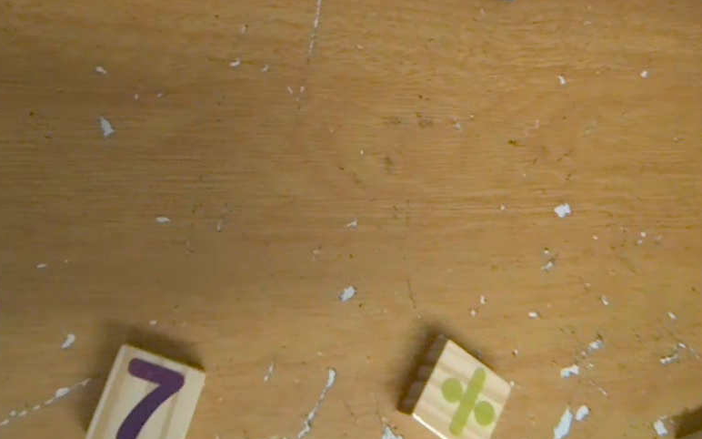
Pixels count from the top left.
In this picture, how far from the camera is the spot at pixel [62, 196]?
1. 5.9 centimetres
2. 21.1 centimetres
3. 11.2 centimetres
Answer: 2
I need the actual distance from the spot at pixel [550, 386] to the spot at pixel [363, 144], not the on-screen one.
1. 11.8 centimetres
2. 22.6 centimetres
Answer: 1
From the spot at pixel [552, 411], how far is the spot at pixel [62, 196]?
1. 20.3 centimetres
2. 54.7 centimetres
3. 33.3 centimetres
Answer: 1
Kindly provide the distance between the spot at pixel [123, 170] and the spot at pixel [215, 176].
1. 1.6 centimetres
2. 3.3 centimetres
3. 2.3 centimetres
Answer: 2
